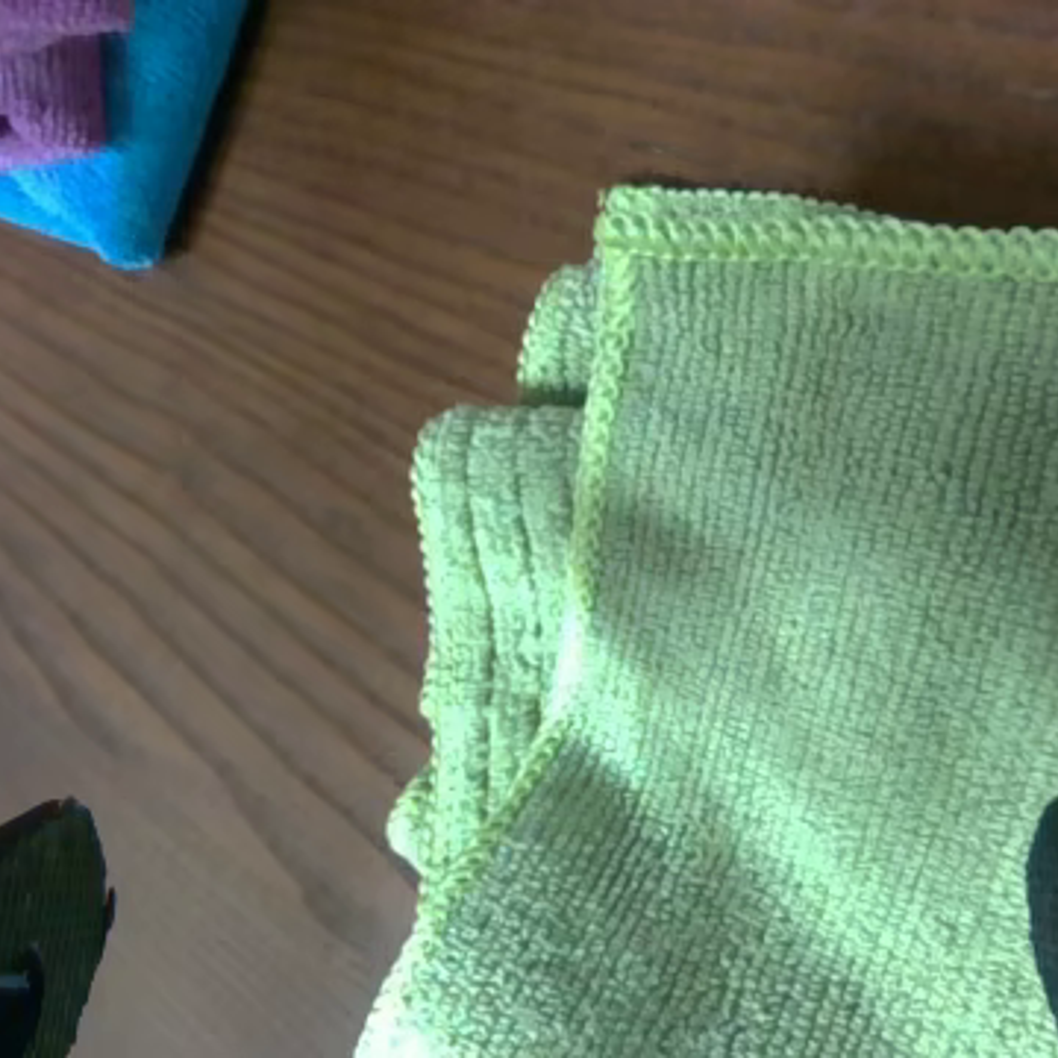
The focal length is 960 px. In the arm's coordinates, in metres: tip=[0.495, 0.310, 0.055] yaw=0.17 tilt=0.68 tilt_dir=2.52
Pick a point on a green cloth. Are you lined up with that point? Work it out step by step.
Green cloth: at (974, 524)
Spot straight below the gripper: (690, 795)
Error right in the image ≈ 0.036 m
Error up in the image ≈ 0.036 m
Image right, in the arm's axes = (cos(yaw), sin(yaw)) = (cos(0.17), sin(0.17)) = (0.986, 0.169)
Image up, in the arm's axes = (-sin(yaw), cos(yaw)) = (-0.169, 0.986)
Move = error right × image right + error up × image up = 0.036 × (0.986, 0.169) + 0.036 × (-0.169, 0.986) = (0.029, 0.042) m
Target = tip + move = (0.495, 0.310) + (0.029, 0.042) = (0.524, 0.352) m
Length of the move = √(0.029² + 0.042²) = 0.051 m
Lined up (within 0.02 m)? 0.051 ≥ 0.02, so no
